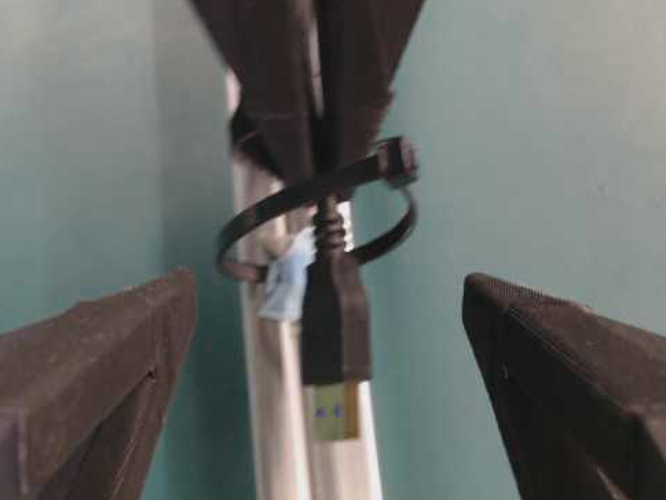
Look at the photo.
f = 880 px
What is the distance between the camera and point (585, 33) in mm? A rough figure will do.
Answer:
276
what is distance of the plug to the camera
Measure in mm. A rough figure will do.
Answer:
183
